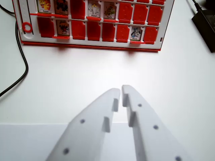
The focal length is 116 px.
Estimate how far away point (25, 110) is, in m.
0.205
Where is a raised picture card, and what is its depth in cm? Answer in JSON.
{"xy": [44, 6], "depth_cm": 21.8}
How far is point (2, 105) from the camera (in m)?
0.203
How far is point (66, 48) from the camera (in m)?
0.257
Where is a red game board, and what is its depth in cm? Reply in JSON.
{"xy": [90, 45], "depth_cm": 25.7}
